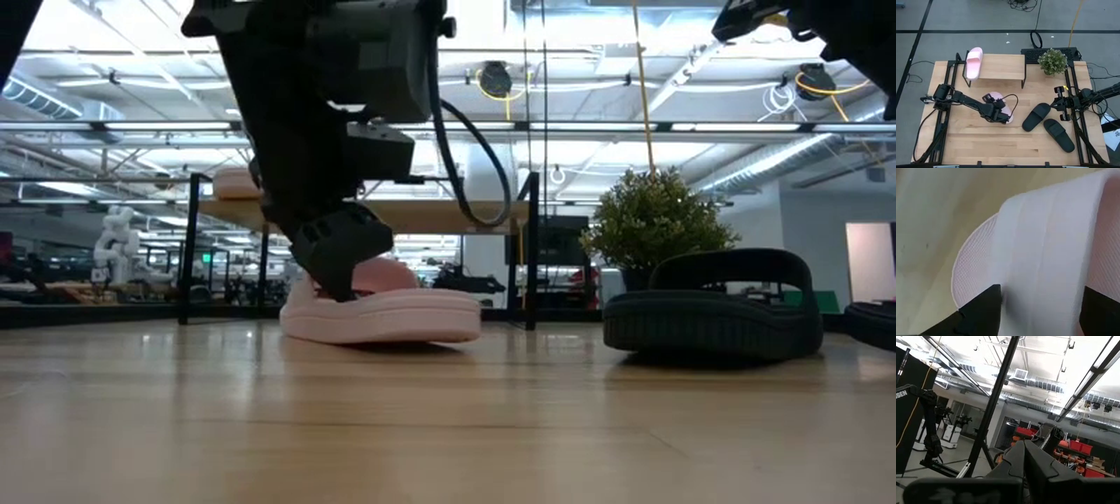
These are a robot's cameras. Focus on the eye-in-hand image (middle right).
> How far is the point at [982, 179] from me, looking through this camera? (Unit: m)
about 0.207 meters
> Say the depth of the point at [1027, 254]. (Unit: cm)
about 10.4 centimeters
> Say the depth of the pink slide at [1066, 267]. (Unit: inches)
about 3.4 inches
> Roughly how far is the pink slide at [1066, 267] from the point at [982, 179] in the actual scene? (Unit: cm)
about 15.3 centimeters
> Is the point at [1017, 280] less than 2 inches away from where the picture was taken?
no
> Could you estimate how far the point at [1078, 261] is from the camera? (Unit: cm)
about 8.4 centimeters
